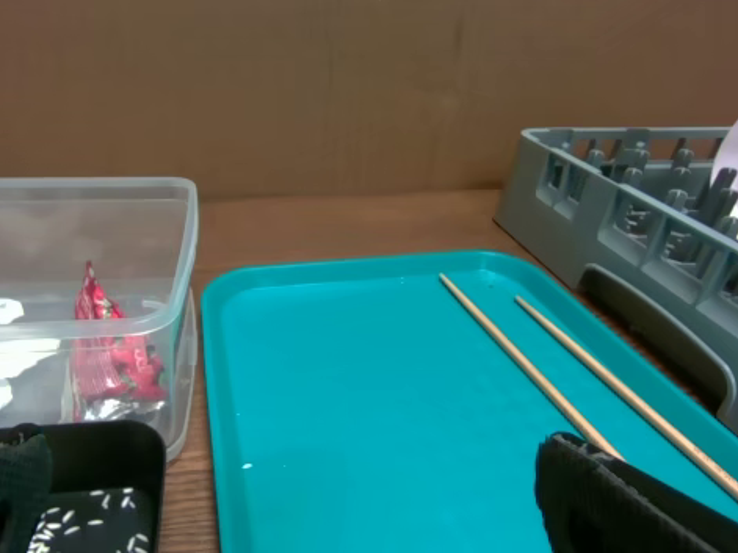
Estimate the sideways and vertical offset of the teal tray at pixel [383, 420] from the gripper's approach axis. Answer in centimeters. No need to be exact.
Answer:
Go 5 centimeters right and 15 centimeters down.
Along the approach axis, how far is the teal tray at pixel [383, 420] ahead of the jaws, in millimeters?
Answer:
174 millimeters from the fingertips.
